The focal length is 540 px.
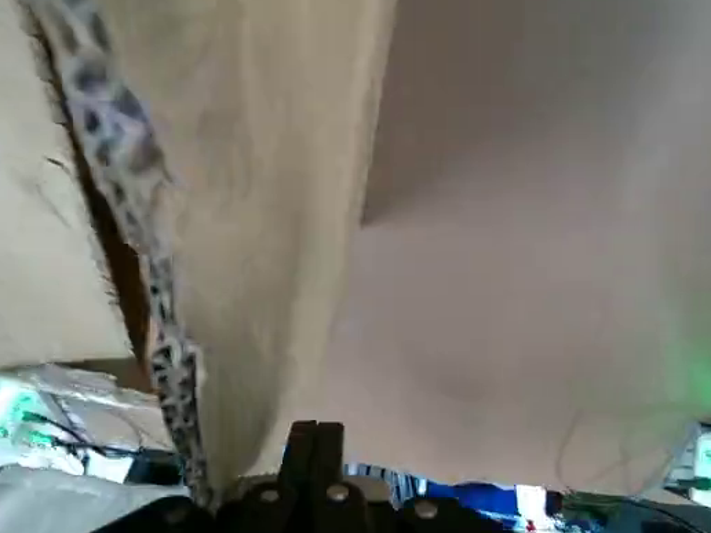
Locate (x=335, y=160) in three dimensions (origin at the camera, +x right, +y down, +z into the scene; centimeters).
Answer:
(-1.0, -5.3, 26.4)

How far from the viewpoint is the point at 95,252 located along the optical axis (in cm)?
23.2

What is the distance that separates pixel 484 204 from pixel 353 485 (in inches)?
13.06

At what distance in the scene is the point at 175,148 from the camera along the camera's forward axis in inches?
5.10

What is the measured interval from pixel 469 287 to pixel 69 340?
0.325m

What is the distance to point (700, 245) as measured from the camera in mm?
407

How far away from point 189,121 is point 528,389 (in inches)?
20.44

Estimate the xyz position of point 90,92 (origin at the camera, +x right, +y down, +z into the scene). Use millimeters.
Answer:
(-55, -36, 109)

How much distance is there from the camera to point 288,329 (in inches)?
7.23

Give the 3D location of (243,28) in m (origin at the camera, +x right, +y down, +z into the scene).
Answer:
(-0.037, -0.079, 0.173)

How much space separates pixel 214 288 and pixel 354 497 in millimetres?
62

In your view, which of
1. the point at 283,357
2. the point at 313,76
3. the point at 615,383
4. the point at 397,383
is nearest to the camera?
the point at 283,357

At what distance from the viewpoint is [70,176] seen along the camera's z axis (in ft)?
0.668

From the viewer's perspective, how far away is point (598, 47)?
318 mm

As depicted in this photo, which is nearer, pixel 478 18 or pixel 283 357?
pixel 283 357

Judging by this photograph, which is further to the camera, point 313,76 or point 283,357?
point 313,76

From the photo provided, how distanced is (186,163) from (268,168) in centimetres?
5.3

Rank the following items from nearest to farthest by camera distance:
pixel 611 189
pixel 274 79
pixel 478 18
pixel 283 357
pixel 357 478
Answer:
1. pixel 357 478
2. pixel 283 357
3. pixel 274 79
4. pixel 478 18
5. pixel 611 189

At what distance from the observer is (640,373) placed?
1.718ft

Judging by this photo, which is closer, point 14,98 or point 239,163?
point 239,163

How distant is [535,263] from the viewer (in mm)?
448

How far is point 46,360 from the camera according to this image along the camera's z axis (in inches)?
11.08

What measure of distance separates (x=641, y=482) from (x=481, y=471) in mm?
195
